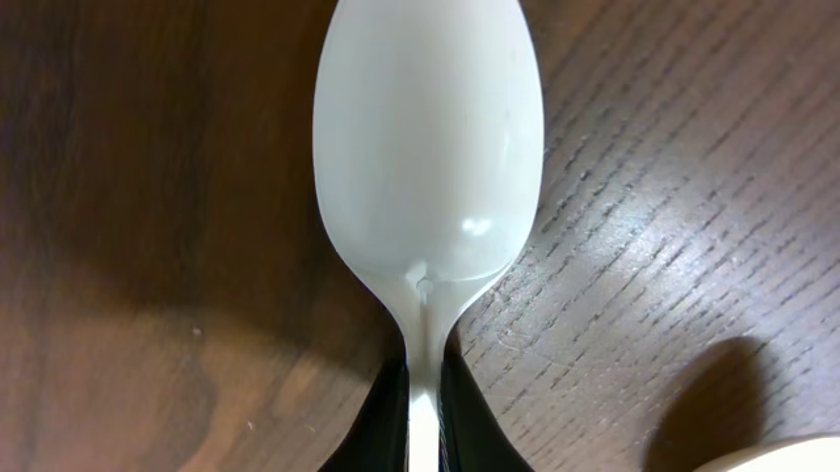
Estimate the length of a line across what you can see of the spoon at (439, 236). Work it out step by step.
True span ≈ 3.3 cm
Endpoints: (330, 236), (526, 236)
Span in pixels = 526 - 330 = 196 px
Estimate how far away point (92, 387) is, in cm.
9.1
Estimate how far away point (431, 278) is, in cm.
7.6
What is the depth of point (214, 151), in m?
0.066
